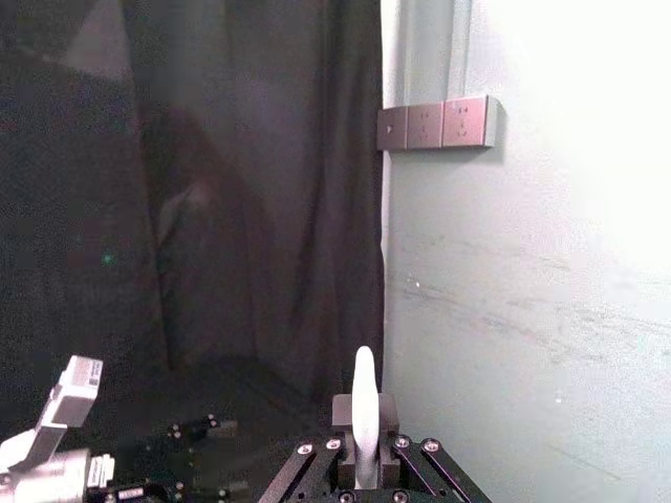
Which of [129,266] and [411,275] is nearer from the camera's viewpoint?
[129,266]

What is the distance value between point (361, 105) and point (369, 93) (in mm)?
31

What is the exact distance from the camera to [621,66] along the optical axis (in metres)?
0.60

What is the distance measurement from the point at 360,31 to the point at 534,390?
2.617 feet

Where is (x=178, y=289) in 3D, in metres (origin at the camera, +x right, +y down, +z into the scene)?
(-0.324, 0.079, 0.855)

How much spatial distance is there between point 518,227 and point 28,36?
0.88 meters

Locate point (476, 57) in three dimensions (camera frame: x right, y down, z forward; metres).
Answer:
(0.262, -0.362, 0.760)

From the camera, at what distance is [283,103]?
2.811 feet

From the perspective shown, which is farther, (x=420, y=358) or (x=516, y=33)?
(x=420, y=358)

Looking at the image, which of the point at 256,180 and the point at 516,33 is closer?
the point at 516,33

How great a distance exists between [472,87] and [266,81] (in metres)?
0.40

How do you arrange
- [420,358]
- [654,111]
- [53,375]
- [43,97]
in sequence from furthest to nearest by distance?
[420,358] → [53,375] → [43,97] → [654,111]

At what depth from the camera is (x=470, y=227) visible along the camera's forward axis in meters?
0.82

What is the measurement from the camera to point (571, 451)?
71.5cm

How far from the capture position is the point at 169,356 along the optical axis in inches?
34.63

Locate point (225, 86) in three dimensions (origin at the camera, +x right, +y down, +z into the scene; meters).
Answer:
(-0.213, -0.324, 0.805)

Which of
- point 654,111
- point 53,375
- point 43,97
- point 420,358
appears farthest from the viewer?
point 420,358

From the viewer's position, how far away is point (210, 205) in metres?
0.84

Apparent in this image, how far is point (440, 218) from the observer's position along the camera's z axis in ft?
2.84

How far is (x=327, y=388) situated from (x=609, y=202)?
72.3cm

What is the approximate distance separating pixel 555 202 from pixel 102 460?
728mm

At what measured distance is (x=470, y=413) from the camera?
86.3 cm

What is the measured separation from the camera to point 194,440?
0.48 m
